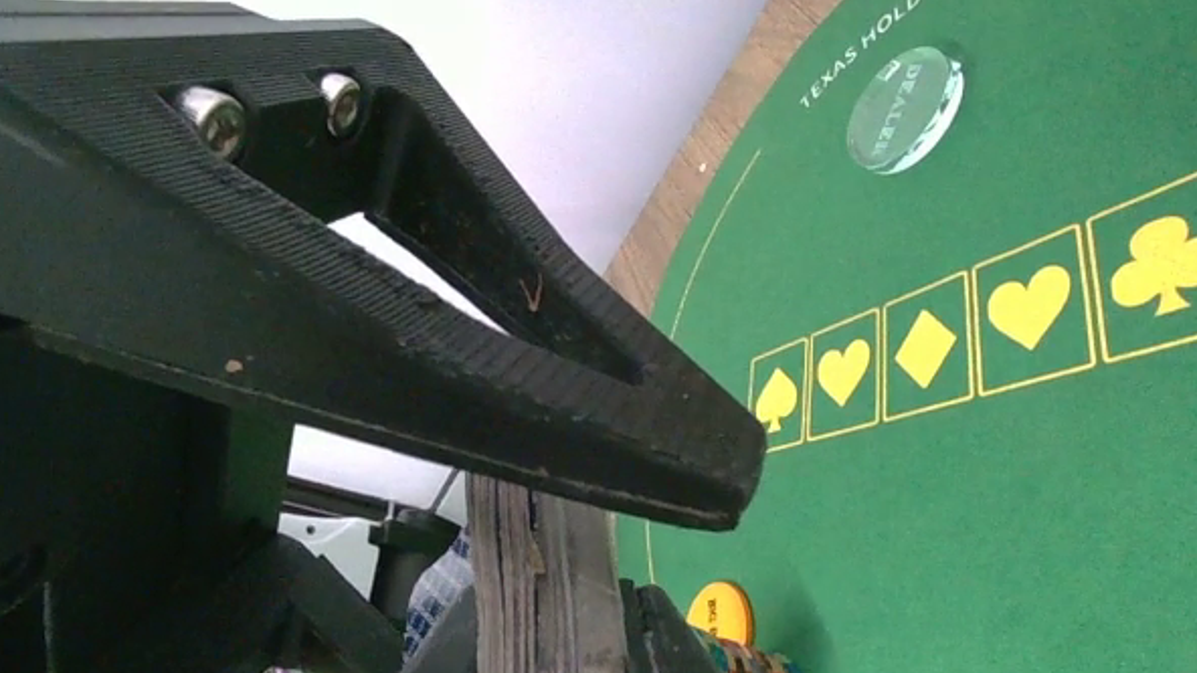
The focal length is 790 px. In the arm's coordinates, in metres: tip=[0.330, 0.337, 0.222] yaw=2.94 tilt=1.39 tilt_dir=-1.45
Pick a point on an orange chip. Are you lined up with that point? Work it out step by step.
Orange chip: at (722, 609)
Where the gripper would land if lowered straight down: below the picture
Error right in the picture ~ -0.196 m
Error up in the picture ~ 0.132 m
Picture right, in the arm's axes = (cos(yaw), sin(yaw)) = (cos(2.94), sin(2.94)) = (-0.980, 0.200)
Picture up, in the arm's axes = (-sin(yaw), cos(yaw)) = (-0.200, -0.980)
Move = error right * picture right + error up * picture up = -0.196 * (-0.980, 0.200) + 0.132 * (-0.200, -0.980) = (0.166, -0.169) m
Target = tip + move = (0.330, 0.337) + (0.166, -0.169) = (0.496, 0.168) m
Distance to move = sqrt(0.166**2 + (-0.169)**2) = 0.237 m
Lined up (within 0.02 m)? 0.237 >= 0.02, so no
